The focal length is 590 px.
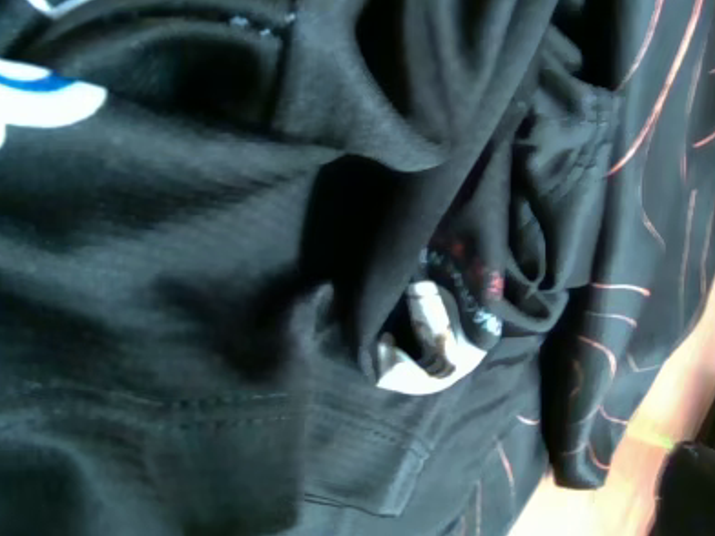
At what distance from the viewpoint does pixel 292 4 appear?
67 mm

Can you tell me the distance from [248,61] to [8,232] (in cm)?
3.3

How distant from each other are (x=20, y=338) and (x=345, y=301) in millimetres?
56

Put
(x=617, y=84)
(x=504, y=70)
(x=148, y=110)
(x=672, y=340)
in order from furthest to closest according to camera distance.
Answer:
(x=672, y=340)
(x=617, y=84)
(x=504, y=70)
(x=148, y=110)

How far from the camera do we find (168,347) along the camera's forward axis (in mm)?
90

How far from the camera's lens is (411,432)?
0.148m

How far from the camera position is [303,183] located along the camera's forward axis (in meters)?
0.100

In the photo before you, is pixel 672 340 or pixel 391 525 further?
pixel 672 340

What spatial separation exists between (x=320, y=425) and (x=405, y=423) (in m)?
0.029

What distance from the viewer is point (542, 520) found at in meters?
0.265

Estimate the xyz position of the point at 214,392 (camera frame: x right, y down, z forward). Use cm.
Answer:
(-2.2, 1.9, 9.4)

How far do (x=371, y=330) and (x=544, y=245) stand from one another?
0.199ft

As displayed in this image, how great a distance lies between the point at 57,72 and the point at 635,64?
0.416ft

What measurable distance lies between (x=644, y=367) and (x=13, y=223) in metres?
0.243

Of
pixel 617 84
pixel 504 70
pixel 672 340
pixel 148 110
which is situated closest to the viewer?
pixel 148 110

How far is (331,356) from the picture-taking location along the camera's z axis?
0.389ft

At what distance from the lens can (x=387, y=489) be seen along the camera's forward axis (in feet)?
0.487

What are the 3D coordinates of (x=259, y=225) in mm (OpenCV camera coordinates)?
(-16, -7, 96)

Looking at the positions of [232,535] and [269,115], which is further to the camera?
[232,535]

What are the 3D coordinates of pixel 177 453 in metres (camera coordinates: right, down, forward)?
(-0.026, 0.027, 0.090)

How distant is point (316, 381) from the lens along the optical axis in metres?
0.118

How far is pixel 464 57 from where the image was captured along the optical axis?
3.27 inches
